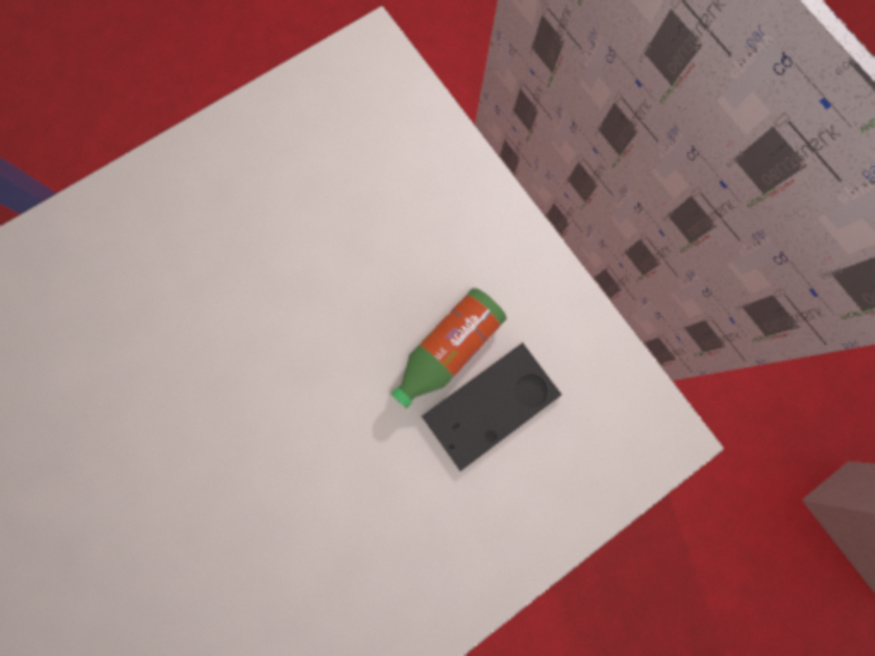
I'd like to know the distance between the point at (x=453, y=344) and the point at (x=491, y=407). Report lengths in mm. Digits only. 111
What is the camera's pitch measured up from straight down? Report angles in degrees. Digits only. 11
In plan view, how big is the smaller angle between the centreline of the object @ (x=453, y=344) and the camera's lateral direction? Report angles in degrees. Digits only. 47
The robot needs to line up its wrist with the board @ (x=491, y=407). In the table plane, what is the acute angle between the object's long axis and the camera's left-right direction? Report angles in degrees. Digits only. 36
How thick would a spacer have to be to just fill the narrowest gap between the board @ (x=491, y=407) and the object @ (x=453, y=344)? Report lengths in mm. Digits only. 16
